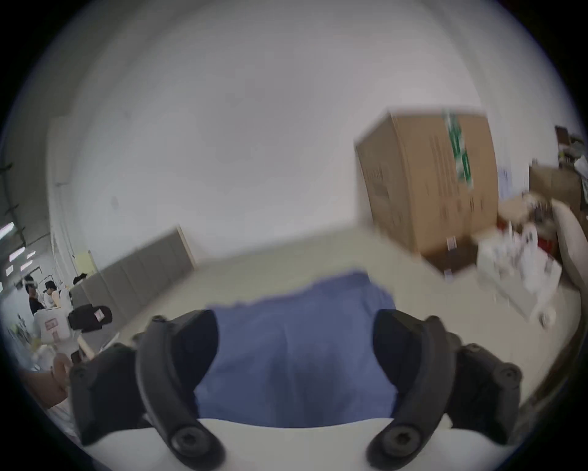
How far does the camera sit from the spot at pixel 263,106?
Measured from the camera, the spot at pixel 263,106 is 37.9 in away.

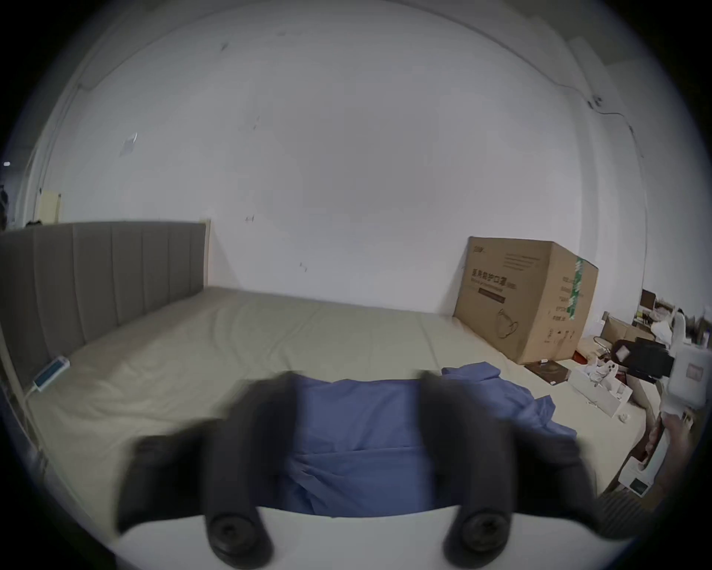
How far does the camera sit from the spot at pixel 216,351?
Measured from the camera, the spot at pixel 216,351 is 19.0 in away.

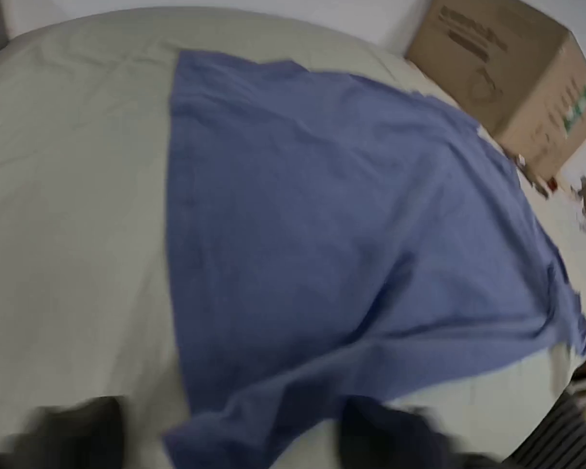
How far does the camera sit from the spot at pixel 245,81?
Measured from the camera, the spot at pixel 245,81 is 12.2 in away.

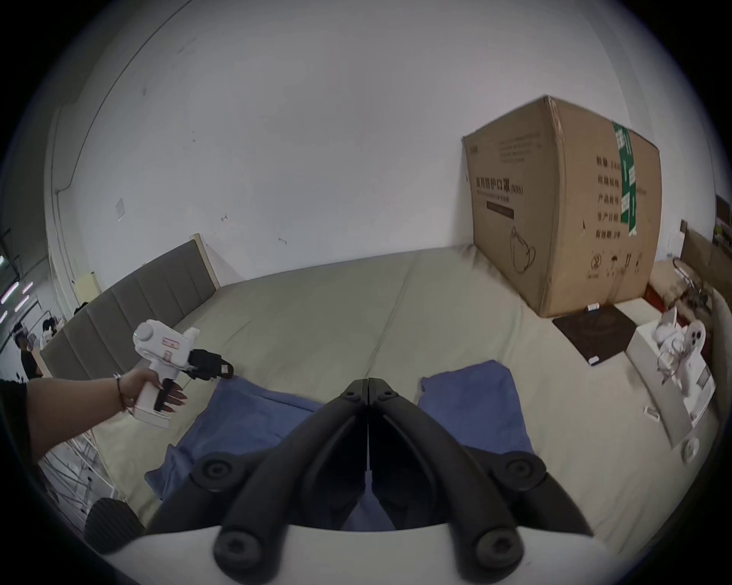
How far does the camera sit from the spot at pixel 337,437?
Measured from the camera, the spot at pixel 337,437 is 2.6 in away.

